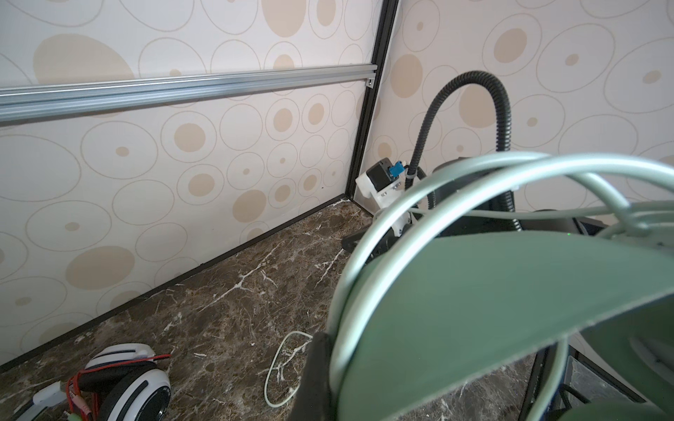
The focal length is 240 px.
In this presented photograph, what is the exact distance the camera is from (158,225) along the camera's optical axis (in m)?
0.53

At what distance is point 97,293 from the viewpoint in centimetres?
50.9

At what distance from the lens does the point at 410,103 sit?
0.70 m

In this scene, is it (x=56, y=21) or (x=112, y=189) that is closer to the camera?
(x=56, y=21)

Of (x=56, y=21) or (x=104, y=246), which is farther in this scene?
(x=104, y=246)

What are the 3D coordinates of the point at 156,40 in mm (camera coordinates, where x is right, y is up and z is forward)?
(-279, 248, 369)

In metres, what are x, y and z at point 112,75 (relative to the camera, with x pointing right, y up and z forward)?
(-0.335, 0.190, 0.357)

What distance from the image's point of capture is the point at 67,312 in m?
0.48

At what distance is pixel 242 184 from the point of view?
629mm

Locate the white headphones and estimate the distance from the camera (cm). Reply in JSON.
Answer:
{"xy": [127, 379], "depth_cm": 37.0}

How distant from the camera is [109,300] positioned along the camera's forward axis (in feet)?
1.75

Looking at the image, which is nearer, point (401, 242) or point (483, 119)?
point (401, 242)

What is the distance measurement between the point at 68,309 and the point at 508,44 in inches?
41.47

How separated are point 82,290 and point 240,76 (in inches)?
20.54

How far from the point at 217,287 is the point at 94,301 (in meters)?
0.24

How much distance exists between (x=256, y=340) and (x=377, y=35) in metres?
0.80

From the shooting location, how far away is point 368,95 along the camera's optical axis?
761 millimetres

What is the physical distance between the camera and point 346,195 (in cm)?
98.8
